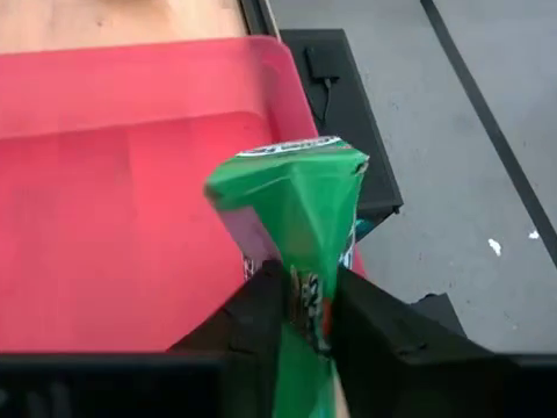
Operator: The spot at pixel column 116, row 309 vs the spot at pixel column 483, row 289: is the first one farther from the camera? Answer yes or no.
Robot: No.
Operator: the spot at pixel column 498, row 314 further than 2.3 m from cam
Answer yes or no.
Robot: No.
Operator: Estimate the distance that separates the spot at pixel column 77, row 300 and the spot at pixel column 498, row 314. Roughly is fine.
Robot: About 1.3 m.
Operator: I'd like to know the distance between the spot at pixel column 483, row 289 and the spot at pixel column 518, row 175. Roughly is fine.
Robot: About 0.5 m.
Operator: Find the depth of the spot at pixel column 77, row 300. Roughly is fine.
Robot: About 0.2 m.
